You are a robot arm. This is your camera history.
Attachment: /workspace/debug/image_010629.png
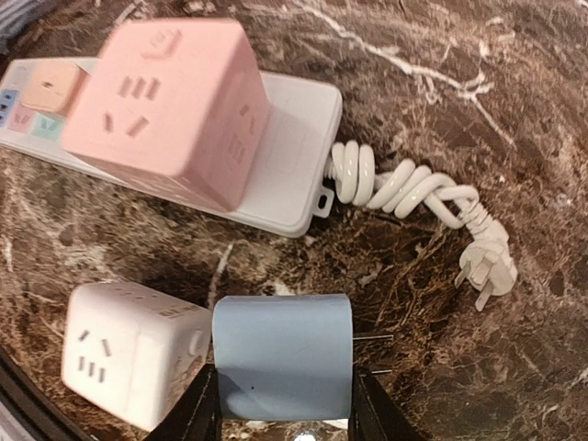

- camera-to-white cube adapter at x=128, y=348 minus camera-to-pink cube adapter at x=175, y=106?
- ~2 cm
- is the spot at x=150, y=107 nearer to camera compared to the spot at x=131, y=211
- yes
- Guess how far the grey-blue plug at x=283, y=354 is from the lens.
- ~9 cm
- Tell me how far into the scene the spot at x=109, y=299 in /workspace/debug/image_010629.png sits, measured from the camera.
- ~12 cm
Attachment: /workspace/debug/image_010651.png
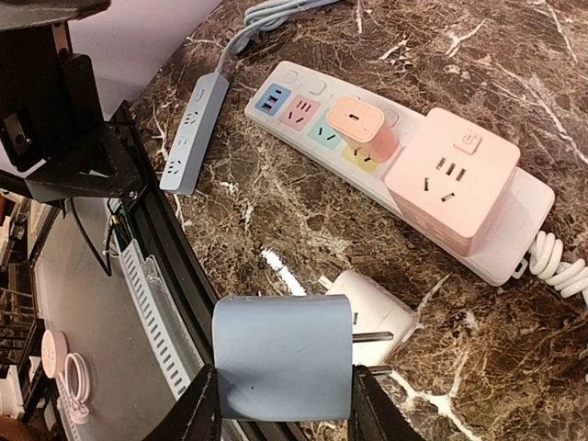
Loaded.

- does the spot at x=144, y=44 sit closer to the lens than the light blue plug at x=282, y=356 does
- no
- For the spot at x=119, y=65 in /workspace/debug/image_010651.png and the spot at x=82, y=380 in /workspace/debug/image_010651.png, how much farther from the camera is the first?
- ~13 cm
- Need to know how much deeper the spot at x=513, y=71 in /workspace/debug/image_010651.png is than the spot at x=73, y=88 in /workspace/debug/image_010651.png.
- ~7 cm
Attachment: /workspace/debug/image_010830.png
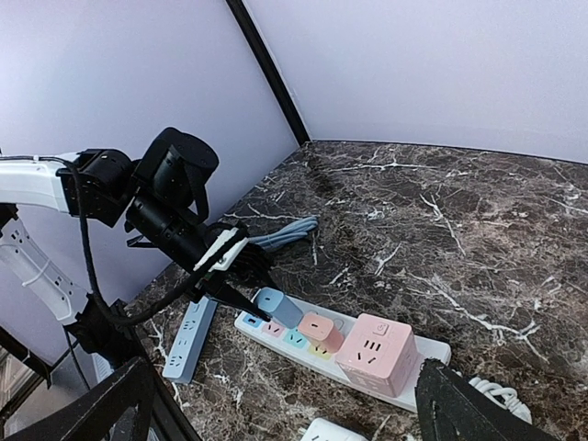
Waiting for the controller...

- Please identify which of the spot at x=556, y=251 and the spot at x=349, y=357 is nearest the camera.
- the spot at x=349, y=357
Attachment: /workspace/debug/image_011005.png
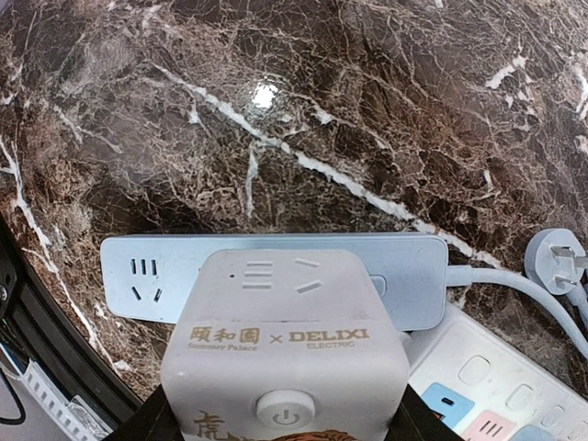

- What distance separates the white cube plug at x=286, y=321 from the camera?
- ~7 cm
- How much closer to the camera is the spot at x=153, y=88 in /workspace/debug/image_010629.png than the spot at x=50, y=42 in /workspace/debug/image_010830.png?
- 39 cm
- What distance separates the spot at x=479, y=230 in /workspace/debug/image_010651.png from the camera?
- ~14 cm
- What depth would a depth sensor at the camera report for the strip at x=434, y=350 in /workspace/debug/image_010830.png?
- ~29 cm
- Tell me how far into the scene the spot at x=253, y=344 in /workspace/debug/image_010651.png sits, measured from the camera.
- ~9 cm
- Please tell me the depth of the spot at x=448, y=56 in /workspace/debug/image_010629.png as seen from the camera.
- ~18 cm
